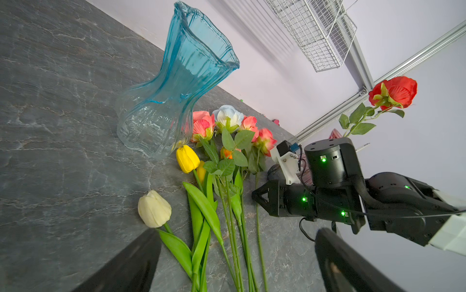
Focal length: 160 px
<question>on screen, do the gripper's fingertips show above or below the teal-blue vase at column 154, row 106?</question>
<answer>The gripper's fingertips appear below the teal-blue vase at column 154, row 106 in the frame.</answer>
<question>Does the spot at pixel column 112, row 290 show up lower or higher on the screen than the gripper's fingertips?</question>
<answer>In the picture, the spot at pixel column 112, row 290 appears lower than the gripper's fingertips.</answer>
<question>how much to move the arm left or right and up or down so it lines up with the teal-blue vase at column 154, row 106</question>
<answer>That's 105 mm left and 32 mm up.</answer>
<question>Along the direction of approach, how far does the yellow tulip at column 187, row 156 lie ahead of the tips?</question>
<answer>That'd be 174 mm.</answer>
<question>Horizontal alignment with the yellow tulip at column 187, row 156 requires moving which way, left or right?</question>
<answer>That's left.</answer>
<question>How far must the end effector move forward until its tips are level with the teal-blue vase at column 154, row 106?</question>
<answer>148 mm.</answer>
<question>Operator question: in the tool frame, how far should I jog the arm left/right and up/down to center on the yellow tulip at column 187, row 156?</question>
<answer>You'd move 80 mm left and 54 mm down.</answer>
